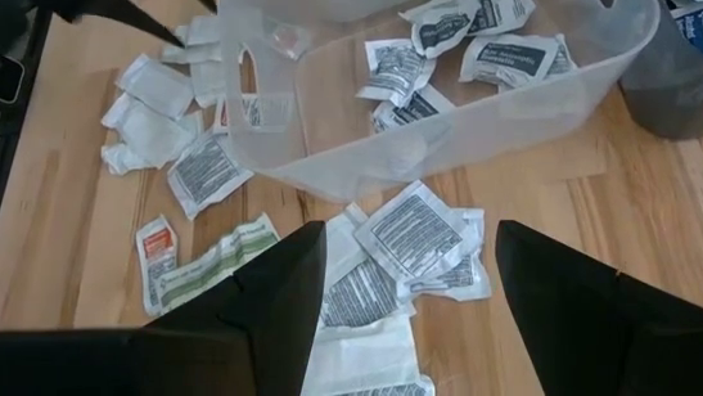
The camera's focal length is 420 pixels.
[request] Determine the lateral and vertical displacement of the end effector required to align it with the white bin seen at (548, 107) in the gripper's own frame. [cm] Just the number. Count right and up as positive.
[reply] (6.7, 1.3)
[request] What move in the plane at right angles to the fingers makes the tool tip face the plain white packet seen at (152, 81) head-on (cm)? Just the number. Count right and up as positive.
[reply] (-19.1, 0.2)
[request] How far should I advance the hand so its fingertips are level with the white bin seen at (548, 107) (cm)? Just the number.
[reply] 9.4
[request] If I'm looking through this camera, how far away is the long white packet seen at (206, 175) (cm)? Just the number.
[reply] 28.7
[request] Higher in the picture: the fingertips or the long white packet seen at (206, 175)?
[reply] The long white packet seen at (206, 175).
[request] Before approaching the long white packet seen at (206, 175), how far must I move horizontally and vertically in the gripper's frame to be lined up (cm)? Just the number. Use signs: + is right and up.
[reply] (-13.0, -5.2)
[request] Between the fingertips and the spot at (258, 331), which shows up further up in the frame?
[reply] The fingertips.
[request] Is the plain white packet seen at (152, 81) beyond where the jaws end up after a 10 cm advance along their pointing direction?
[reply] Yes.
